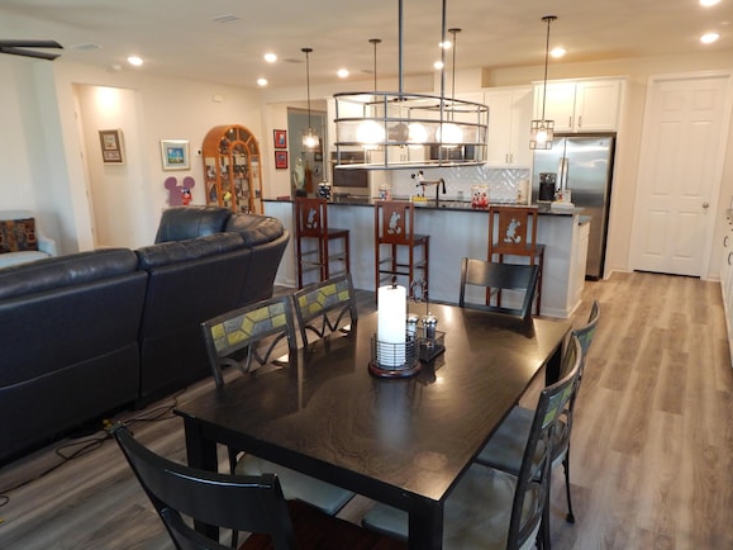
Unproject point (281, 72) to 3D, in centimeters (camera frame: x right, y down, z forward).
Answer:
(-116, -277, 714)

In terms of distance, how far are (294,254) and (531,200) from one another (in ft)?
10.1

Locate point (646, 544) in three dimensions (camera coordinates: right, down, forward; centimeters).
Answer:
(112, 107, 200)

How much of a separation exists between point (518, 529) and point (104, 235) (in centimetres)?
826

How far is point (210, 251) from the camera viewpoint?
3.16 metres

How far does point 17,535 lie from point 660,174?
678 cm

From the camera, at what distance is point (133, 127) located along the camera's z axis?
7296 mm

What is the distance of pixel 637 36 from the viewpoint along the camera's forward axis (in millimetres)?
4885

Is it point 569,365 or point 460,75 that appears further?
point 460,75

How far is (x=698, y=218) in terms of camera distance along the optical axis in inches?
237

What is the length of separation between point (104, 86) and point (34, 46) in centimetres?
346

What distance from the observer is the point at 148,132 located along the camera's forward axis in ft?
24.0

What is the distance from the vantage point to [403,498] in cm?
120

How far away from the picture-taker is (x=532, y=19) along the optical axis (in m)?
4.33

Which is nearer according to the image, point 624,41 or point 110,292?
point 110,292

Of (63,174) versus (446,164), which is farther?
(63,174)

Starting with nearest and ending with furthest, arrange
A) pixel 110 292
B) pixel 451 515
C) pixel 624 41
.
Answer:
pixel 451 515 < pixel 110 292 < pixel 624 41

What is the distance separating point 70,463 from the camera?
2611mm

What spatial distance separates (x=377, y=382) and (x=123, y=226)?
720 centimetres

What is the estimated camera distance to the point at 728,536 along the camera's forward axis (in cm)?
203

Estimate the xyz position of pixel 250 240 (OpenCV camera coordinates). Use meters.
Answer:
(-0.79, -0.24, 3.53)

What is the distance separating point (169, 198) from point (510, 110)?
4.95m

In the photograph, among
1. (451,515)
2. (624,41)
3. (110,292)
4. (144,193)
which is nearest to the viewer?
(451,515)
